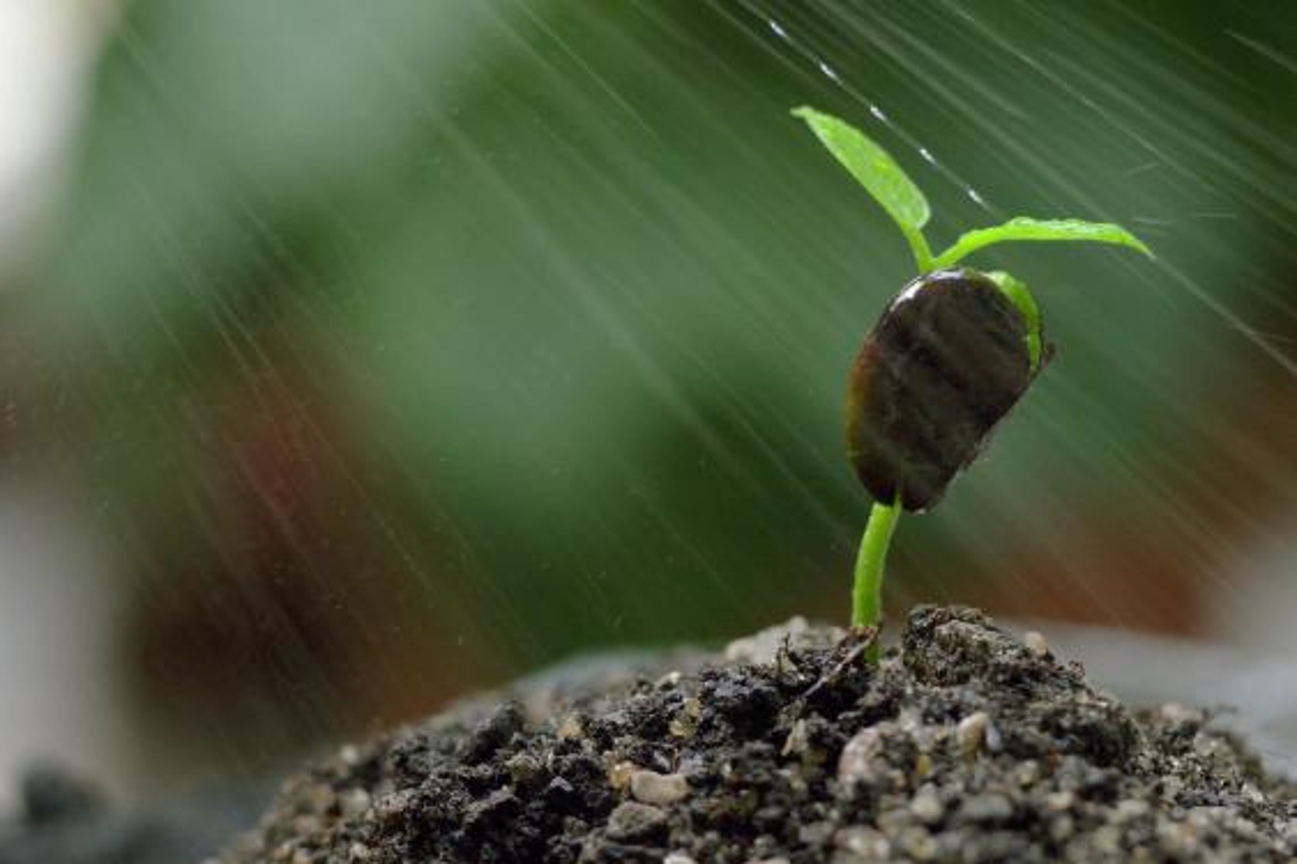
The z-distance from the camera to the green sprout is 12.9 cm.
The plant stem at (x=874, y=570) lies at a distance from the green sprout at (x=936, y=358) of about 1.7 cm.
The depth of the green leaf at (x=1040, y=233) is 12.8 cm.
The distance between the lens and the plant stem at (x=874, y=570) is 14.0 cm.
Going straight from the green leaf at (x=1040, y=233) to the spot at pixel (x=931, y=388) covers 1.1 cm.
Measured point to point, the spot at pixel (x=1049, y=754) and the spot at pixel (x=832, y=680) are 1.4 cm apart.
The spot at pixel (x=832, y=680) sits 13.2 cm from the camera.
